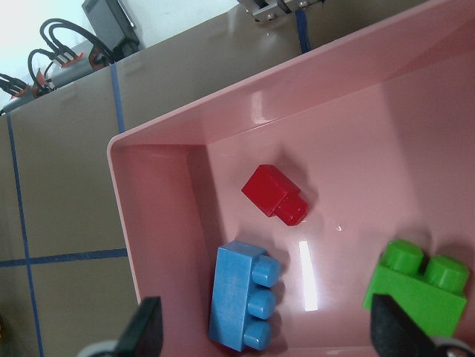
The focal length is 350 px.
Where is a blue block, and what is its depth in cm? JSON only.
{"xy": [243, 294], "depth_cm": 32.5}
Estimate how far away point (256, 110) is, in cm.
29.3
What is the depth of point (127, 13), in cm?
52.1
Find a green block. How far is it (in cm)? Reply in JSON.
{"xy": [416, 286], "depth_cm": 25.6}
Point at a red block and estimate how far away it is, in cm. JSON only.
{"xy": [274, 192], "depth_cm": 30.4}
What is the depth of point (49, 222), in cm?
51.0
